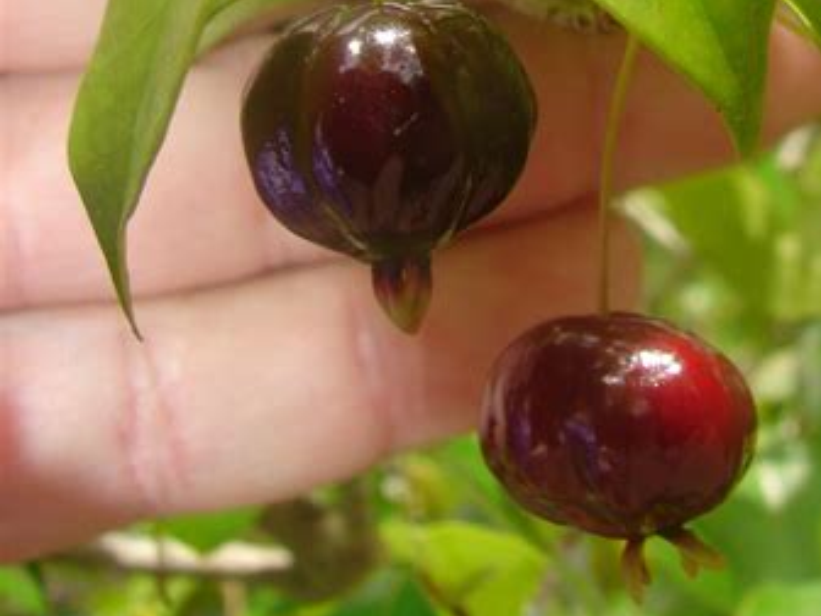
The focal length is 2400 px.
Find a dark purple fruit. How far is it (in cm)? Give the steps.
Location: (387, 135)
Endpoints: (335, 248), (448, 3)
Apparent size = sqrt((448 - 335)^2 + (248 - 3)^2) = 270 px
Actual size: about 1.6 cm
Depth = focal length * actual size / apparent size = 2400 * 1.6 / 270 = 14.2 cm
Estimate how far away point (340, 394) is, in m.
0.21
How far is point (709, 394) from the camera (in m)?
0.15
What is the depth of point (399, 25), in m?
0.14
